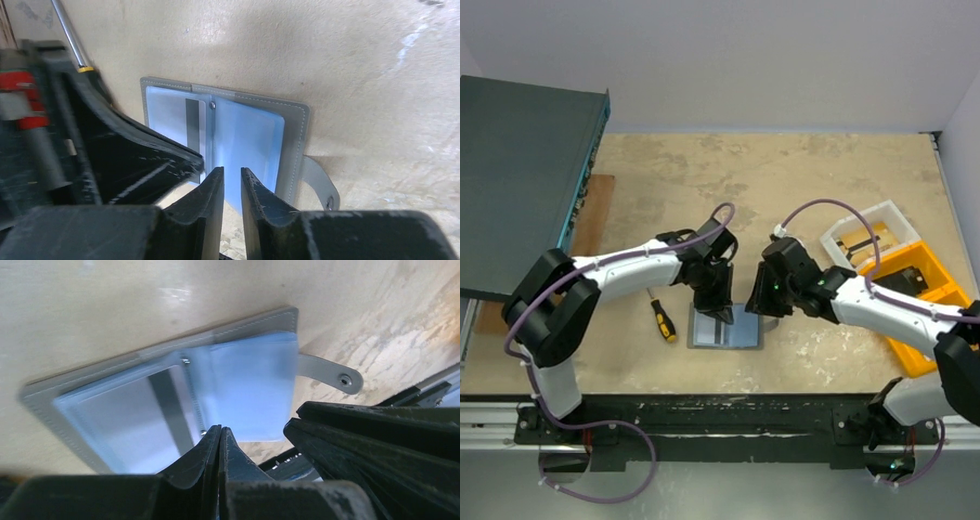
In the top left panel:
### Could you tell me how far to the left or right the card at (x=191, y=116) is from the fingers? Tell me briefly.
37 mm to the left, more or less.

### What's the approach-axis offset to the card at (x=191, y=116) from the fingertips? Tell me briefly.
74 mm along the approach axis.

